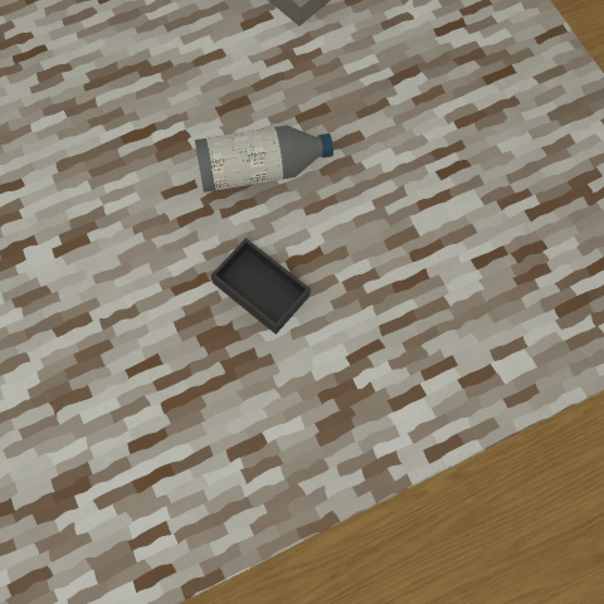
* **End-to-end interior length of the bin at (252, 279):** 4 inches
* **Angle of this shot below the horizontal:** 71°
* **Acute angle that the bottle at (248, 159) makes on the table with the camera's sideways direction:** 11°
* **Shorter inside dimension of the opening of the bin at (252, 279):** 2 inches
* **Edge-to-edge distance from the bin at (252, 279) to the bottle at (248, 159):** 3 inches
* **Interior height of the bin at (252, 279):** 1 inch
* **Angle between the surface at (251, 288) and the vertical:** 90°
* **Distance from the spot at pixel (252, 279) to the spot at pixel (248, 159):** 6 inches
